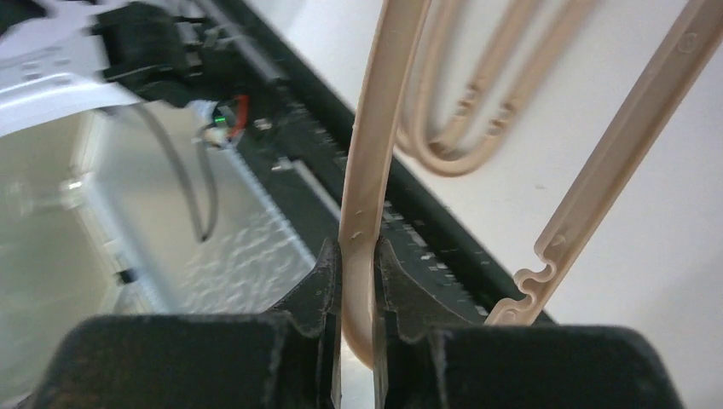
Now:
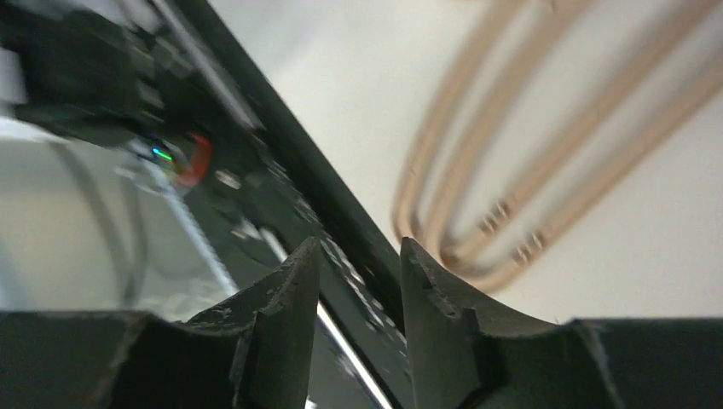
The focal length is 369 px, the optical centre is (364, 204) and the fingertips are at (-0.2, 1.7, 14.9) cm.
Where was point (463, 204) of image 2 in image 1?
[441, 93]
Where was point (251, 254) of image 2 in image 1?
[287, 183]
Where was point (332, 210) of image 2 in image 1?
[343, 132]
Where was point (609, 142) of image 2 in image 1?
out of view
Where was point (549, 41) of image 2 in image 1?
out of view
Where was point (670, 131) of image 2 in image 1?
out of view
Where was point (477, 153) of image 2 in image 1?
[445, 45]
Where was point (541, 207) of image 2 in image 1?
[510, 78]
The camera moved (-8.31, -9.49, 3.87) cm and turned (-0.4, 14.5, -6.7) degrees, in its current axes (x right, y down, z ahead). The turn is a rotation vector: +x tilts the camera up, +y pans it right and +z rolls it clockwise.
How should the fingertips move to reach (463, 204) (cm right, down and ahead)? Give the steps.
In image 1: (441, 93)
Lens distortion: small
With the camera's turn undone = (441, 93) rotated by (0.4, -14.5, 6.7) degrees = (359, 97)
Parallax in y = 97 − 204 = -107 px
Pixels from centre = 97 − 204 = -107 px
Depth = (focal length × move down − pixels from centre × move ahead) ÷ parallax = (369 × (-9.49) − (-107) × 3.87) ÷ (-107) = (-3501.81 − (-414.09)) ÷ (-107) = -3087.72 ÷ (-107) = 28.9 cm
Right of the camera = (x − centre x) × depth ÷ focal length = (463 − 364) × 28.9 ÷ 369 = 7.8 cm
Down from the camera = (y − centre y) × depth ÷ focal length = (204 − 204) × 28.9 ÷ 369 = 0.0 cm
Offset = (right, down, depth) − fingertips = (7.8, 0.0, 28.9) − (-0.2, 1.7, 14.9) = (8.0, -1.7, 14.0) cm
Between the fingers? no
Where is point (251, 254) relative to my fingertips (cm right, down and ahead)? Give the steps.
In image 1: (287, 183)
Lens distortion: small
With the camera's turn undone = (287, 183) rotated by (0.4, -14.5, 6.7) degrees = (185, 163)
Parallax in y = 163 − 254 = -91 px
Pixels from centre = 163 − 204 = -41 px
Depth = (focal length × move down − pixels from centre × move ahead) ÷ parallax = (369 × (-9.49) − (-41) × 3.87) ÷ (-91) = (-3501.81 − (-158.67)) ÷ (-91) = -3343.14 ÷ (-91) = 36.7 cm
Right of the camera = (x − centre x) × depth ÷ focal length = (251 − 364) × 36.7 ÷ 369 = -11.2 cm
Down from the camera = (y − centre y) × depth ÷ focal length = (254 − 204) × 36.7 ÷ 369 = 5.0 cm
Offset = (right, down, depth) − fingertips = (-11.2, 5.0, 36.7) − (-0.2, 1.7, 14.9) = (-11.0, 3.3, 21.8) cm
Between the fingers? no
